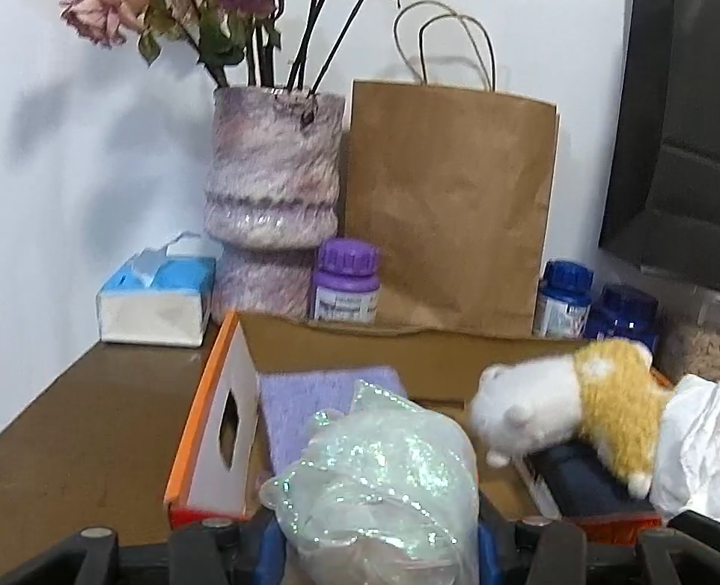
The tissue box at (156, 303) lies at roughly 49.7 cm from the camera.
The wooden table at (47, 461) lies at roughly 32.4 cm from the camera.
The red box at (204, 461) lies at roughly 25.9 cm from the camera.
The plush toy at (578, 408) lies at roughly 30.5 cm from the camera.
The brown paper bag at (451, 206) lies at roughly 53.5 cm from the camera.
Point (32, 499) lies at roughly 28.5 cm from the camera.
